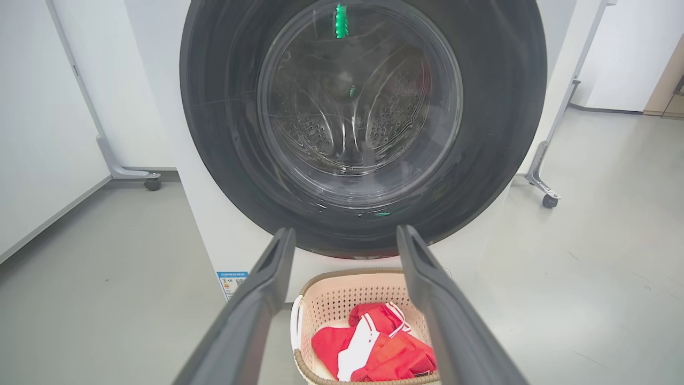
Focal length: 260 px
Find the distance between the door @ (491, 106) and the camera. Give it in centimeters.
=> 33.4 centimeters
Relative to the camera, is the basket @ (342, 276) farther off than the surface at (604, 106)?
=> No
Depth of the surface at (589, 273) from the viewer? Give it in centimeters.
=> 72.0 centimeters
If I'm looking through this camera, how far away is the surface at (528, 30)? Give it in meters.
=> 0.272 meters
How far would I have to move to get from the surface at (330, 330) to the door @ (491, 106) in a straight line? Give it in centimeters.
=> 47.6 centimeters
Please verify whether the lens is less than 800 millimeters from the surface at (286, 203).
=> Yes
